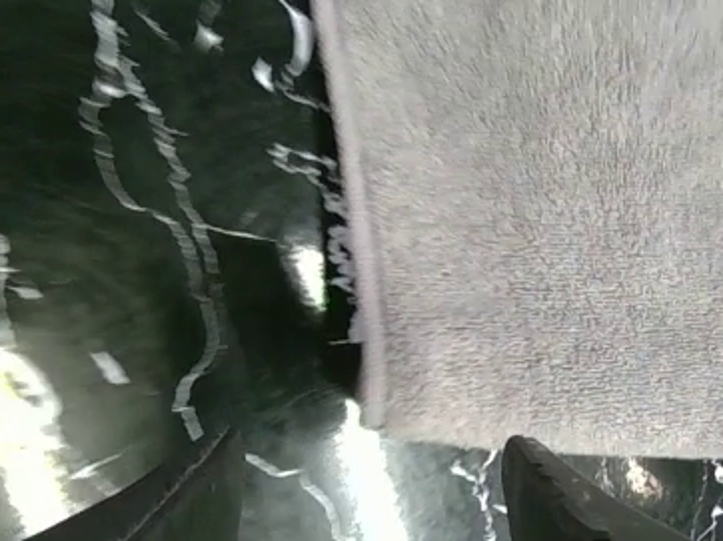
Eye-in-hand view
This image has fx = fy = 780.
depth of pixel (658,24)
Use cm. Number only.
23.0

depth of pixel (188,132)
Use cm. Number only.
20.5

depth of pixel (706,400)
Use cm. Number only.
22.2

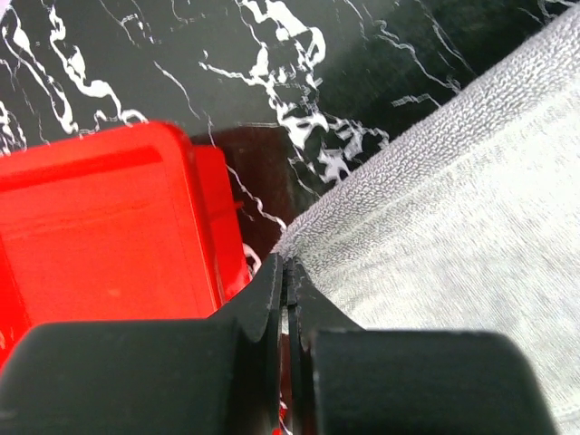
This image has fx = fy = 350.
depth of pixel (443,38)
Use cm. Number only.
20.0

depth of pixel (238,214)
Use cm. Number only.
27.0

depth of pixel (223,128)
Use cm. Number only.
25.7

